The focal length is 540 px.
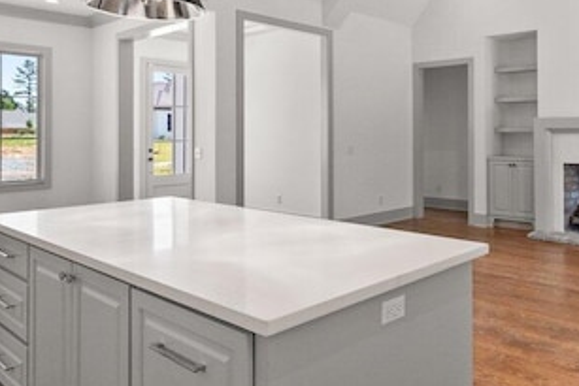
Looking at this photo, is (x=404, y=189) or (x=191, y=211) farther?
(x=404, y=189)

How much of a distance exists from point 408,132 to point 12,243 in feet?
18.9

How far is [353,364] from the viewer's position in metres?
1.52

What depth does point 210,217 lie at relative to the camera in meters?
2.75

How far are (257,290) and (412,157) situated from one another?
642 centimetres

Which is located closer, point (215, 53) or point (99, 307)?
point (99, 307)

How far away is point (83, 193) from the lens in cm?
798

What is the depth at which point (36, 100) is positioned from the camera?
749 centimetres

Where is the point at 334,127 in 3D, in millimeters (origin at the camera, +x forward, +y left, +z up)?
(6695, -584, 828)

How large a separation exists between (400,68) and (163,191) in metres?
3.79

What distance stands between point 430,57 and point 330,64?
1.60m

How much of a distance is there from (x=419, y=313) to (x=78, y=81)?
23.1 ft

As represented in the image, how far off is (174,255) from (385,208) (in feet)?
18.7

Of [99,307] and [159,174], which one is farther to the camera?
[159,174]

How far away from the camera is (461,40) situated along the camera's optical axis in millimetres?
6768

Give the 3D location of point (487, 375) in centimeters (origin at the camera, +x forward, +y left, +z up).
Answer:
(280, -104, -94)

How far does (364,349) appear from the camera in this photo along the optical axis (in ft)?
5.07

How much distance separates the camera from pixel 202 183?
583cm

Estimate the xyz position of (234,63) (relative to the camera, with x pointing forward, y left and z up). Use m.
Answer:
(5.65, 0.53, 1.35)

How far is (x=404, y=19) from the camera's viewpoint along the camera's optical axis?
7167 millimetres

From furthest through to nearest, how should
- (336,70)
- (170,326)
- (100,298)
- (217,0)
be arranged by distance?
(336,70) → (217,0) → (100,298) → (170,326)

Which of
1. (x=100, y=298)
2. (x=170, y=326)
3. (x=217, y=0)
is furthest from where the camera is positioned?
(x=217, y=0)

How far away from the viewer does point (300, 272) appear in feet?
5.45
